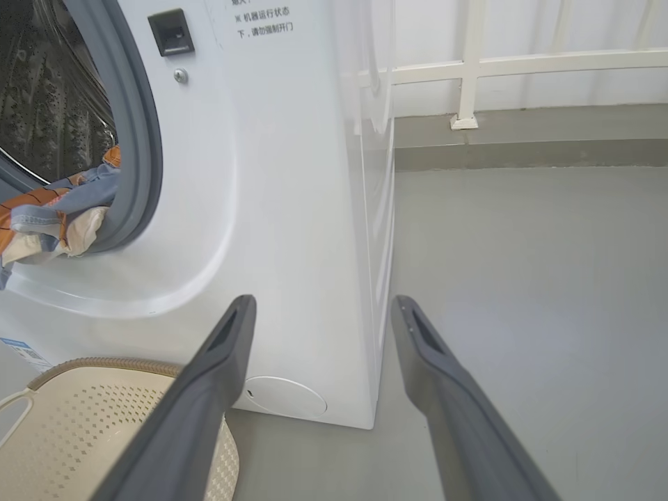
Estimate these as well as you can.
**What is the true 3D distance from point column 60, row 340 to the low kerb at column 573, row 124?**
118.4 cm

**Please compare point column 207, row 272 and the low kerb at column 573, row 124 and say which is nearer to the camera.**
point column 207, row 272

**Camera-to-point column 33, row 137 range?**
48.1 cm

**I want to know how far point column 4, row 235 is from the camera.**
31.6 cm

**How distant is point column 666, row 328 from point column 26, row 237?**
81.4 cm

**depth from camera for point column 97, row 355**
44.6 cm

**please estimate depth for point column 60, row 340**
44.0 cm

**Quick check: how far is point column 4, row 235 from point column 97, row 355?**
20.8 cm

